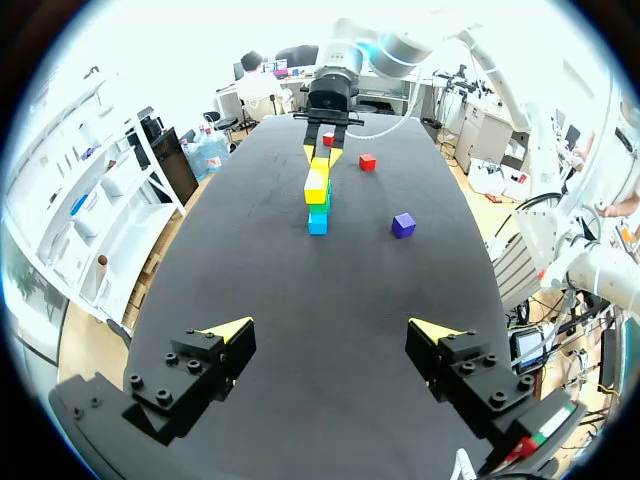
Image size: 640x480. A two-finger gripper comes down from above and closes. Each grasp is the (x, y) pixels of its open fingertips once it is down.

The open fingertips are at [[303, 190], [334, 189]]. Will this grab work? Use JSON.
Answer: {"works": true}

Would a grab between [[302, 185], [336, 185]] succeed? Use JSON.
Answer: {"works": true}

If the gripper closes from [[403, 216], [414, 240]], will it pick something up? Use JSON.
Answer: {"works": true}

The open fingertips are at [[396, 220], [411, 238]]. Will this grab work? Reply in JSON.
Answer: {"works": true}

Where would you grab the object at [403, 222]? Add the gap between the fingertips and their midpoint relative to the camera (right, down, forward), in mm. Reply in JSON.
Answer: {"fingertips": [[386, 229], [417, 228]], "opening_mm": 63, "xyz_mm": [134, -28, 371]}

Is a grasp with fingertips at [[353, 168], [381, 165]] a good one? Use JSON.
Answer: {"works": true}

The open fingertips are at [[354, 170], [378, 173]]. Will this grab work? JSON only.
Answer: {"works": false, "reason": "misses"}

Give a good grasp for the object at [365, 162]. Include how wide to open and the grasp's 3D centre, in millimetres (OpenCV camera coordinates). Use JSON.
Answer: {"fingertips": [[355, 164], [378, 166]], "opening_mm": 58, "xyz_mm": [94, -199, 500]}

